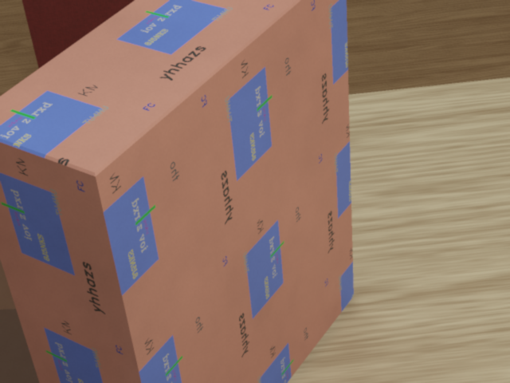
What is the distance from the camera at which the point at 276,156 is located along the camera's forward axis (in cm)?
41.4

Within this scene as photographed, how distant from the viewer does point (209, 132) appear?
36.5 cm

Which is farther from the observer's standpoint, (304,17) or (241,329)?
(241,329)

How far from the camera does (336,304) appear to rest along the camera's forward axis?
0.518 metres

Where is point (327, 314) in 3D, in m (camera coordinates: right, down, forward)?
(0.036, 0.062, 0.511)

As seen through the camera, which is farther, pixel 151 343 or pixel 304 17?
pixel 304 17

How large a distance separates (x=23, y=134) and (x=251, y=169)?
99 mm

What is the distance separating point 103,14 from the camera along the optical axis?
1.922m

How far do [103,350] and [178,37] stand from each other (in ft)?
0.392

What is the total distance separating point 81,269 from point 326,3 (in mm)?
150

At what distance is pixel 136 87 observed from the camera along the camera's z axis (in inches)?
13.86

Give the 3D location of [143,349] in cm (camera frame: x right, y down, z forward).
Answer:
(-4.1, 5.8, 36.9)

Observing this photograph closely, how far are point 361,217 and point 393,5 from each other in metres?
1.791

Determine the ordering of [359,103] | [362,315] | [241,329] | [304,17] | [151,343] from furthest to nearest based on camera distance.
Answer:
[359,103] → [362,315] → [241,329] → [304,17] → [151,343]

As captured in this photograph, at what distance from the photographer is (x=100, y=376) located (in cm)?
39.0

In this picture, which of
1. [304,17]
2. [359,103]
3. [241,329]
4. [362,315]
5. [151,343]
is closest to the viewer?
[151,343]

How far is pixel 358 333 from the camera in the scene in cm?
51.6

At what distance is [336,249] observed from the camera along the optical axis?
497 millimetres

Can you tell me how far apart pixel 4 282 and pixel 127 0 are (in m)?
1.406

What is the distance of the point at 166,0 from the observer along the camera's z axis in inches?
15.78

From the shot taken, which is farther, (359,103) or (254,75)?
(359,103)

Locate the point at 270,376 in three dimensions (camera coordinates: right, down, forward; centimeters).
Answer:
(0.7, 8.6, 47.3)

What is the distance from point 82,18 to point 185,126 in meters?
1.632
